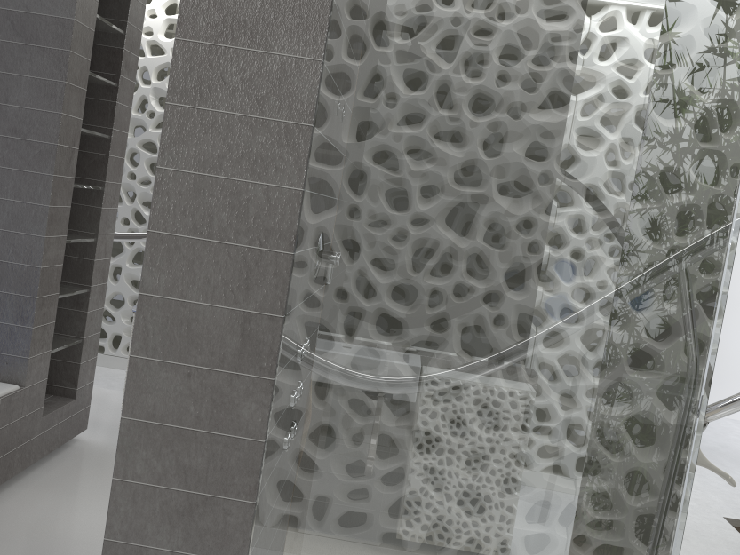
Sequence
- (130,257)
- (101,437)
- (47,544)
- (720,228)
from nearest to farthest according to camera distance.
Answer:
1. (720,228)
2. (47,544)
3. (101,437)
4. (130,257)

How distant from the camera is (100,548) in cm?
307

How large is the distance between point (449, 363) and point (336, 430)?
0.28 meters

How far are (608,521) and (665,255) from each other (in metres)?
0.56

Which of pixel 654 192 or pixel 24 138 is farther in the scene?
pixel 24 138

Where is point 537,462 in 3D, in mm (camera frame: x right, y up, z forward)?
(348, -382, 1639)

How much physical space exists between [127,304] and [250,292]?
5093mm

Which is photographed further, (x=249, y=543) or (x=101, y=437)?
(x=101, y=437)

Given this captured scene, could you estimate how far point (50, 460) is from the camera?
12.7 ft

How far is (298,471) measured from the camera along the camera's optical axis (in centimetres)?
167

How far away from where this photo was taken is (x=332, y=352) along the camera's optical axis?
164cm

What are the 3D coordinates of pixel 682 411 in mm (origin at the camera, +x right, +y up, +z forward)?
(640, -274, 1615)

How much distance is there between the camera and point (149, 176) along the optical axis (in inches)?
250

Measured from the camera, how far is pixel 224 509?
66.1 inches

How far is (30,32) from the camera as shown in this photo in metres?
3.33

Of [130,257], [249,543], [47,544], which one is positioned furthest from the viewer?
[130,257]

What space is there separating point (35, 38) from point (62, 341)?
1.45 metres

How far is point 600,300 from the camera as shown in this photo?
1.61 meters

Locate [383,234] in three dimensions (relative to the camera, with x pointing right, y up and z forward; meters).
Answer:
(0.03, 0.09, 1.62)

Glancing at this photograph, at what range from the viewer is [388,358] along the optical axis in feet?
5.38

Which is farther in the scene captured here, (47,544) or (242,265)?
(47,544)

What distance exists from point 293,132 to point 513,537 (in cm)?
96

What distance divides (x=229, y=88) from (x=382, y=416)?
0.75 m
